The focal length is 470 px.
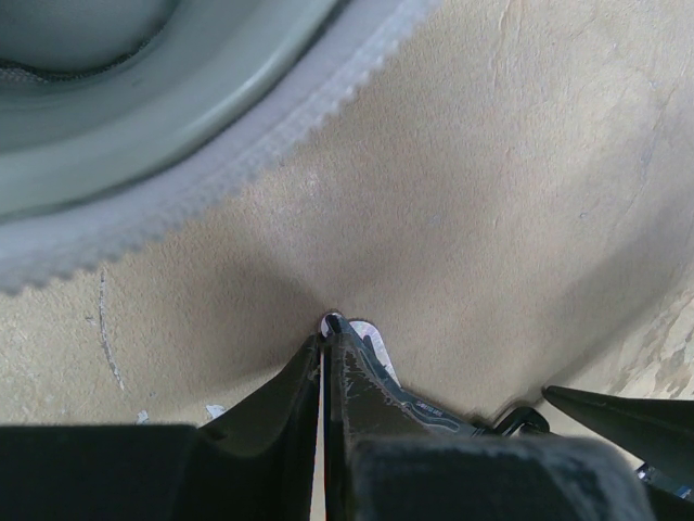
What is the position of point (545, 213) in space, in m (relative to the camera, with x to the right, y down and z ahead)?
(0.074, -0.018, 0.173)

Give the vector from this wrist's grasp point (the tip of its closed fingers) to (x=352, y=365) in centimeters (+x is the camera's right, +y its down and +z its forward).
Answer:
(0.7, -0.1, -3.3)

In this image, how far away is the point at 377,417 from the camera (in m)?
0.084

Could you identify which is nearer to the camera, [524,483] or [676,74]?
[524,483]

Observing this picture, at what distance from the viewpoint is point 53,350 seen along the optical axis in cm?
11.8

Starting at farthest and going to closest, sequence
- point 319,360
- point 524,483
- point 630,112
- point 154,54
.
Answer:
point 630,112, point 319,360, point 154,54, point 524,483

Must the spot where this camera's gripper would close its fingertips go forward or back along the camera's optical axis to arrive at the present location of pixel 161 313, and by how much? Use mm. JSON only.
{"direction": "back", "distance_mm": 22}

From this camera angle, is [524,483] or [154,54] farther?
[154,54]

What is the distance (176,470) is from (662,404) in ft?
0.639

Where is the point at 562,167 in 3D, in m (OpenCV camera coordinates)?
(0.078, -0.033, 0.167)

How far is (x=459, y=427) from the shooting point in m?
0.196

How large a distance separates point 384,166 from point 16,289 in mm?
98

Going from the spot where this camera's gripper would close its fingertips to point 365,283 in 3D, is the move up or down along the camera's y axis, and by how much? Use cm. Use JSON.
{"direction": "up", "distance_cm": 1.9}

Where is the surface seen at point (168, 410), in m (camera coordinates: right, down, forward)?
(-0.053, 0.045, 0.139)

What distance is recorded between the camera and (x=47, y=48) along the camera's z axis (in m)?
0.098

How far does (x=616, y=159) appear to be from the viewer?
177 millimetres

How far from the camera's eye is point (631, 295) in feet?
0.720

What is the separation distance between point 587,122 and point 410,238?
0.256ft

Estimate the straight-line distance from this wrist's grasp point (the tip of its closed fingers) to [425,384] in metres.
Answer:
0.055

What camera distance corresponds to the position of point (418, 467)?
0.033 meters

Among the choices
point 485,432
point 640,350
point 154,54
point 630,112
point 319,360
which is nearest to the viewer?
point 154,54

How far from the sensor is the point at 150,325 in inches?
4.97

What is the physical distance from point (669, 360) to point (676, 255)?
3.08 inches

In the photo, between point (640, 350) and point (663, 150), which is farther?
point (640, 350)

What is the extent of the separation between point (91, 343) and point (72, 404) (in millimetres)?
19

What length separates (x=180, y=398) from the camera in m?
0.139

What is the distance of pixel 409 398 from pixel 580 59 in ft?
0.436
